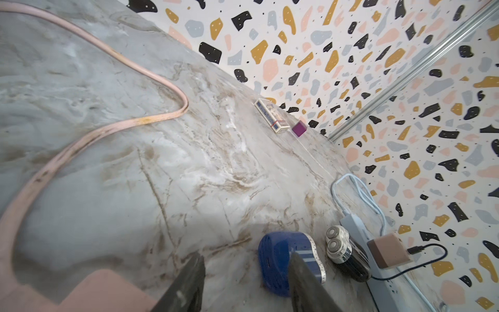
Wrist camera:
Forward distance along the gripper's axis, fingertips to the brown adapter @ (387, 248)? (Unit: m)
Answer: 0.127 metres or so.
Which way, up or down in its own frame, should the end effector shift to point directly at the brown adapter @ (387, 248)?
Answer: It's down.
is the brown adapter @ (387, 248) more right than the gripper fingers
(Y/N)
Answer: Y
